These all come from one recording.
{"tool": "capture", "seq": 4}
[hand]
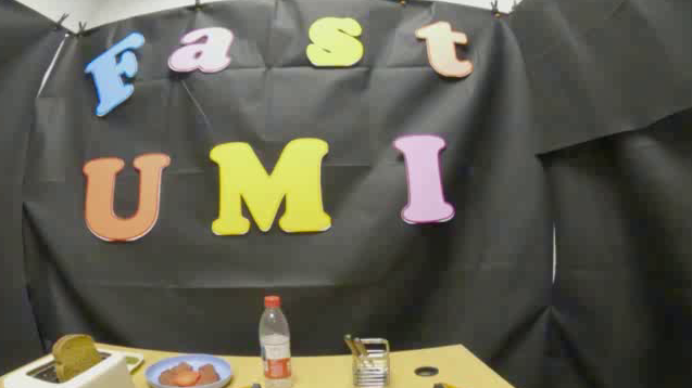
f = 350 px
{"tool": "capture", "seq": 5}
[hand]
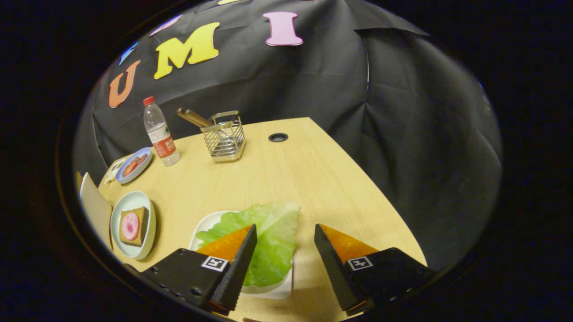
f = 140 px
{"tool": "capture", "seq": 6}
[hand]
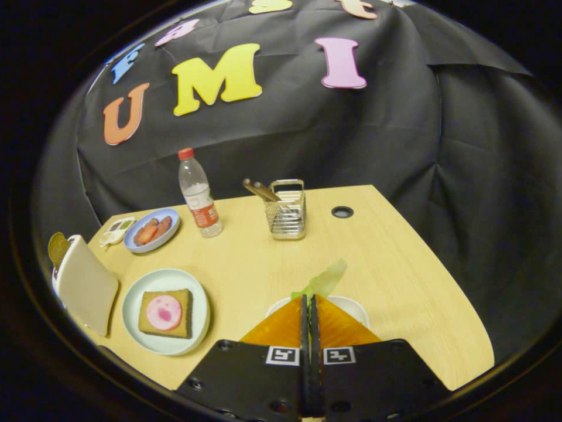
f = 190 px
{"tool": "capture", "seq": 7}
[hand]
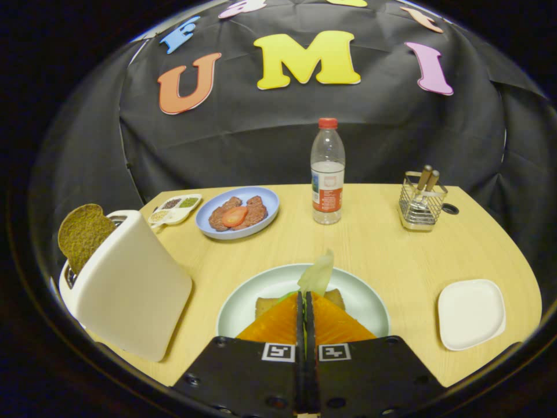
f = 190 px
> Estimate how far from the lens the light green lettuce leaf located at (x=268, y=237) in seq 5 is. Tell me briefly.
Somewhere near 15.1 cm.
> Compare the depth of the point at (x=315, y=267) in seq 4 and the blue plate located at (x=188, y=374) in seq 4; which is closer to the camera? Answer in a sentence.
It's the blue plate located at (x=188, y=374) in seq 4.
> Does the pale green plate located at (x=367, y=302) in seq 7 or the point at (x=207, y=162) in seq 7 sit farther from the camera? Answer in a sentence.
It would be the point at (x=207, y=162) in seq 7.
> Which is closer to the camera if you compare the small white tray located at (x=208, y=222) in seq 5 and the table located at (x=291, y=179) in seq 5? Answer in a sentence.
It looks like the small white tray is nearer.
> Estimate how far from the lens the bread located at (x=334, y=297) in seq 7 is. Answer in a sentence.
It's 19.7 cm away.
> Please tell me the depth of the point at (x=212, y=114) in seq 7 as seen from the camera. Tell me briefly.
Roughly 60.0 cm from the viewpoint.
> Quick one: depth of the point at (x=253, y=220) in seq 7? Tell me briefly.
Depth: 39.9 cm.
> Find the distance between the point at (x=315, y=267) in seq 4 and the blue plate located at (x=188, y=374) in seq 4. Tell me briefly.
About 51.1 cm, straight-line.
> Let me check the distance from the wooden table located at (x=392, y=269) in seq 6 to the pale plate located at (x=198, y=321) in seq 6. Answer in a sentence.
They're about 33.8 cm apart.
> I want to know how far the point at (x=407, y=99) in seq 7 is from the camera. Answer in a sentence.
I'd say 42.9 cm.
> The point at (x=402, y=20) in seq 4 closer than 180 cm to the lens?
Yes
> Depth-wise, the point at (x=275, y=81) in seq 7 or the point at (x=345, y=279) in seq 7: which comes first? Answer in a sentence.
The point at (x=345, y=279) in seq 7 is the nearer one.
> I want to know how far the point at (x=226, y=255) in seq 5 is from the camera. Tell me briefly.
7.7 cm or so.
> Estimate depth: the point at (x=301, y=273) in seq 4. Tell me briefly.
99.6 cm.
